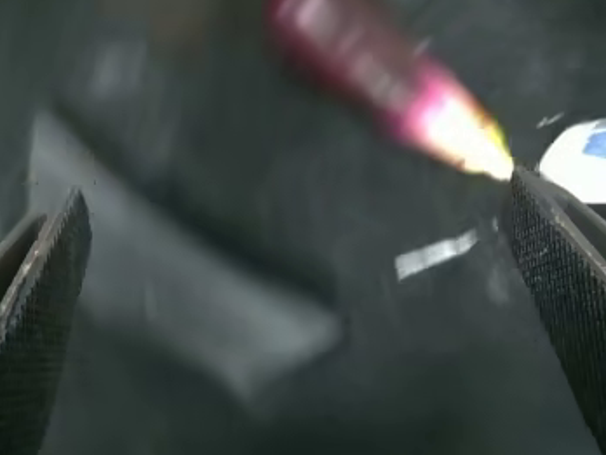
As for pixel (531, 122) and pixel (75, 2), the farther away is pixel (531, 122).
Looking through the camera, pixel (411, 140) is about 316 mm away.
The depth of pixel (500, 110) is 345 mm.
